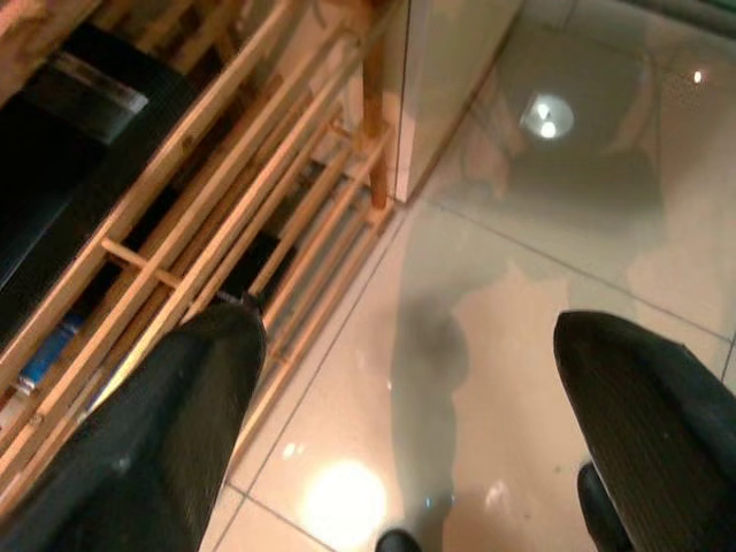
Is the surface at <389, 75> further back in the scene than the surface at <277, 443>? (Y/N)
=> N.
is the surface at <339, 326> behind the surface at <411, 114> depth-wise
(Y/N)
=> Y.
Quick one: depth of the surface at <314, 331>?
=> 29.5 in.
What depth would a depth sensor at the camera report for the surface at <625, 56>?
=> 33.9 in.
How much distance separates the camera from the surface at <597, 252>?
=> 31.8 in.
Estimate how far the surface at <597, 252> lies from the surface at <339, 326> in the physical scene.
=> 18.1 in.
